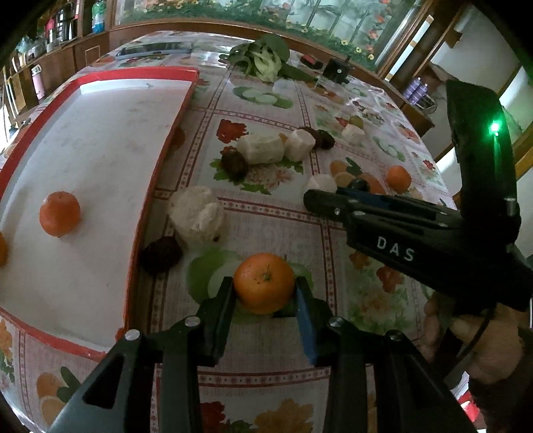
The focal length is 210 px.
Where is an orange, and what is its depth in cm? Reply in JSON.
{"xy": [264, 282], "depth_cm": 10.0}
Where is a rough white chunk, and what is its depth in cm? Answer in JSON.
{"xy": [197, 216], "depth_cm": 11.0}
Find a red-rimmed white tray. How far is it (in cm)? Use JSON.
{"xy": [111, 166], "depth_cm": 13.0}
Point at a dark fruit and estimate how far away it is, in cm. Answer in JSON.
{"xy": [162, 253], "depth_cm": 10.8}
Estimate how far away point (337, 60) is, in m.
0.346
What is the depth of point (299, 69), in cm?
35.8
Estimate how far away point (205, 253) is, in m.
0.129
